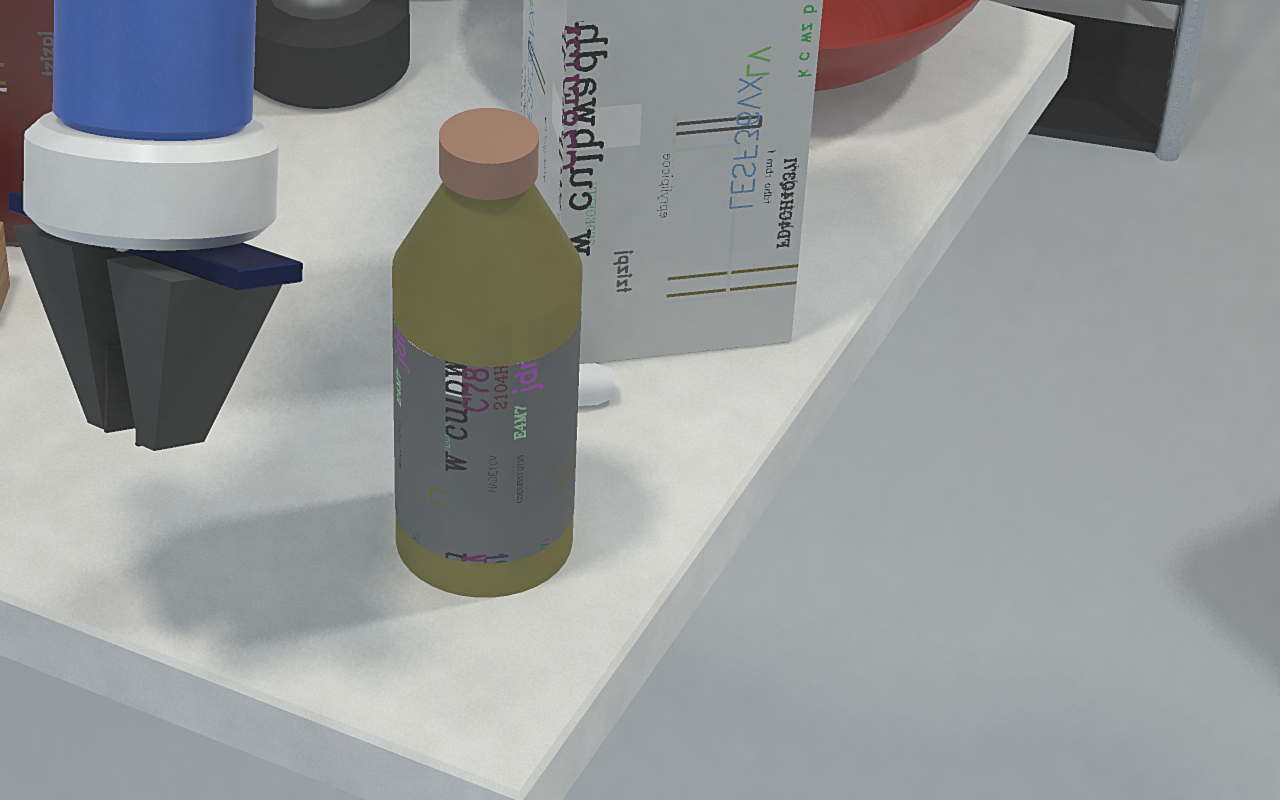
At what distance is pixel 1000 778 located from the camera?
209.8cm

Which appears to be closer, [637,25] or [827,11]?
[637,25]

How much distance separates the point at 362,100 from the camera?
118.3 cm

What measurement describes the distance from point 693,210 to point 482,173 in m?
0.165

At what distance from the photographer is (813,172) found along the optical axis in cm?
116.3

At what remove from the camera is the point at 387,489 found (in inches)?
39.55

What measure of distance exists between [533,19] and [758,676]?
3.916ft

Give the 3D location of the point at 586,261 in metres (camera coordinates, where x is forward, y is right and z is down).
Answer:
(1.033, -0.019, -0.048)

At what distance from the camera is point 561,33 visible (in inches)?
38.60

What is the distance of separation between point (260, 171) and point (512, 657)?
0.627 ft

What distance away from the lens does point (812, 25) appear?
992 mm

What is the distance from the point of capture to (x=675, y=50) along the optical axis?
986 mm

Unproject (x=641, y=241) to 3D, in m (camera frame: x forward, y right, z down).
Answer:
(1.033, 0.001, -0.055)

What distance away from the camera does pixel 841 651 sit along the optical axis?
86.31 inches

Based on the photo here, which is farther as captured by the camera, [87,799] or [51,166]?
[87,799]

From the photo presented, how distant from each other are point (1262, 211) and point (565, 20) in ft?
5.864

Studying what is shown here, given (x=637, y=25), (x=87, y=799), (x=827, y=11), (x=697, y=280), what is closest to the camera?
(x=637, y=25)
